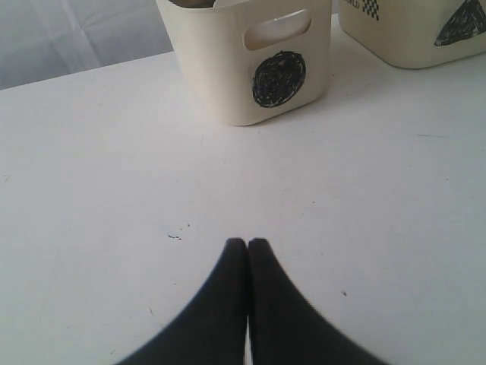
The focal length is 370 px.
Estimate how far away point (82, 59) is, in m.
0.745
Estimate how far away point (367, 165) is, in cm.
37.7
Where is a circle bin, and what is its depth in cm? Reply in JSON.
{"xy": [248, 81], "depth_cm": 41.8}
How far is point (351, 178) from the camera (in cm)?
36.6
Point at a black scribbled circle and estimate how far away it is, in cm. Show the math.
Location: (279, 77)
Edges: (252, 93), (304, 65)
Span in the image = sqrt((304 - 252)^2 + (93 - 65)^2) = 59 px
True span ≈ 6.8 cm
Depth = focal length * true span / span in the image = 370 * 6.8 / 59 = 42.6 cm
